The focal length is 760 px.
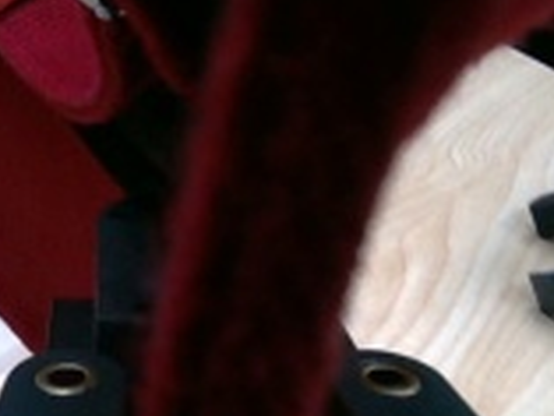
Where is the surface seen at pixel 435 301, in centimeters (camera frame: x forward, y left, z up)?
(38.1, -7.2, -4.4)

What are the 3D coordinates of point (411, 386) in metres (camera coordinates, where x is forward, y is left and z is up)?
(0.079, -0.013, -0.018)

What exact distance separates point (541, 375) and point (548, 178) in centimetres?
16.3

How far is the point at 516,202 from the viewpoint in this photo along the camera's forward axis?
464 mm

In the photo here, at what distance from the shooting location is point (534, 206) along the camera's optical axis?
1.443ft

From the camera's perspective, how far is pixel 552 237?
1.464 feet

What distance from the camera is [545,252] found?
1.428 ft

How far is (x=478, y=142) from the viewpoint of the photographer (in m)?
0.50

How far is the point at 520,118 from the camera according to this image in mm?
539

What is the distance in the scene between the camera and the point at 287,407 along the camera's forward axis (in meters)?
0.07

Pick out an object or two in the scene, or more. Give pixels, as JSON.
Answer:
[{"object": "red fabric", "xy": [347, 5]}]

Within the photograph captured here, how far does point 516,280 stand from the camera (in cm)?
41.1
